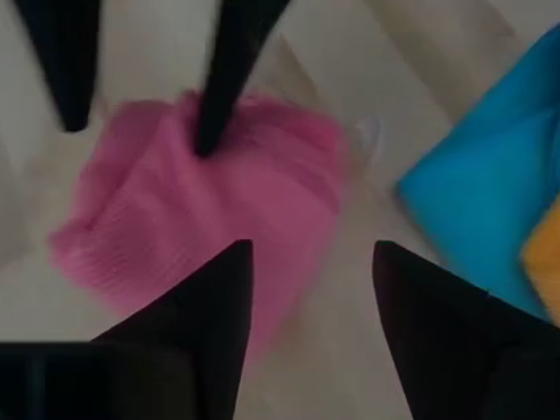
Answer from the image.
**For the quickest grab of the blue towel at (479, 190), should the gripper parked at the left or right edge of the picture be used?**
right

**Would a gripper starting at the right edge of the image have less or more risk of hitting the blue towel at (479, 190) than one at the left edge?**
more

